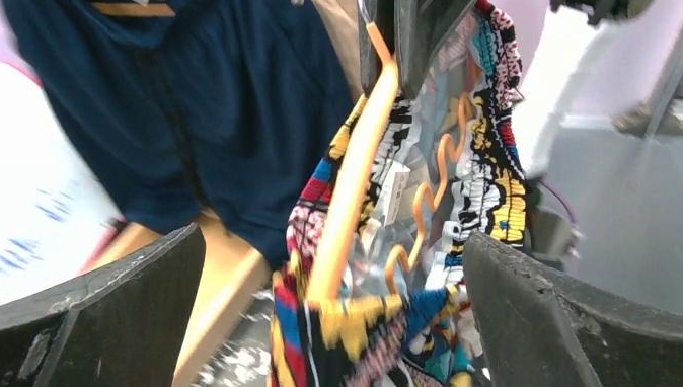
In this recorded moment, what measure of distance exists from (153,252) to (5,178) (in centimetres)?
71.5

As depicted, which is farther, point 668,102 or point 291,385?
point 668,102

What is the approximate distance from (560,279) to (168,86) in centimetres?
54.6

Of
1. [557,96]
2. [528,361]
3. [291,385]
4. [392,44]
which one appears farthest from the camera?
[557,96]

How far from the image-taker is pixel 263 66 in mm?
497

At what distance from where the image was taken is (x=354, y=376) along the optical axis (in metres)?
0.155

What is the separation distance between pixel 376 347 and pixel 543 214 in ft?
1.968

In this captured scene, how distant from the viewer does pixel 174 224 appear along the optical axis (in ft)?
2.383

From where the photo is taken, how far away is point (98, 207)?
0.743m

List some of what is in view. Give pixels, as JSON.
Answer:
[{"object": "hanger", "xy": [356, 170]}]

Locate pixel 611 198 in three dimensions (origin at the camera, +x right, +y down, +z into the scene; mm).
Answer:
(426, 7, 691)

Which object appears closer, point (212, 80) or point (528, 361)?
point (528, 361)

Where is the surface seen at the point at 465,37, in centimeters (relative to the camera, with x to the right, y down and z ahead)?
(8.2, -10.3, 28.8)

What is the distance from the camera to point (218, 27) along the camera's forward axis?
472 millimetres

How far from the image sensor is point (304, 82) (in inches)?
20.15

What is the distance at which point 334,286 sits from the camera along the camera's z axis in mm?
150

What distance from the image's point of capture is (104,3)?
48.5 centimetres

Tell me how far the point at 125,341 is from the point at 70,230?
2.380ft
